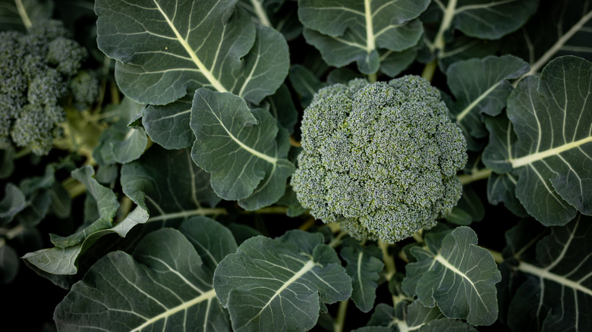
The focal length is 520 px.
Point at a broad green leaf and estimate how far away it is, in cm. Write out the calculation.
Pixel: (549, 141)
Edges: (544, 224), (556, 59)
Span in the image = √((556 - 544)² + (224 - 59)²) = 165 px
Actual span ≈ 15.0 cm
Distance from the camera = focal length · actual span / span in the image = 520 · 15.0 / 165 = 47.3 cm
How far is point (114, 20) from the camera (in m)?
0.446
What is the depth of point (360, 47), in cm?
52.9
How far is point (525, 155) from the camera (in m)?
0.488
